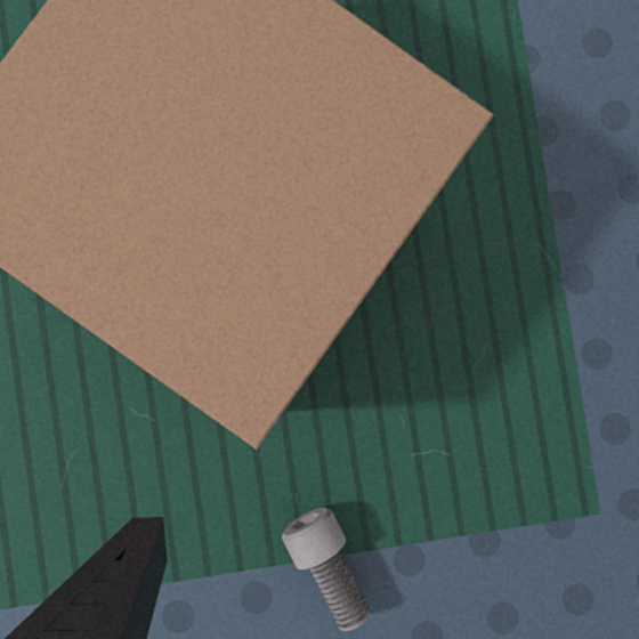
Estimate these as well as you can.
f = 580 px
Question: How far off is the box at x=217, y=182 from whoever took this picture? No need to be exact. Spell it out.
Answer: eighteen centimetres

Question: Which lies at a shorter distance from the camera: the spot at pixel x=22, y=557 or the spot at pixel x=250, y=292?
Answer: the spot at pixel x=250, y=292

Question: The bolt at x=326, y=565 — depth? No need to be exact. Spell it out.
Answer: twenty-five centimetres

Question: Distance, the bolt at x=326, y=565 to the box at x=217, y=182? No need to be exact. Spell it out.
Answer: seventeen centimetres

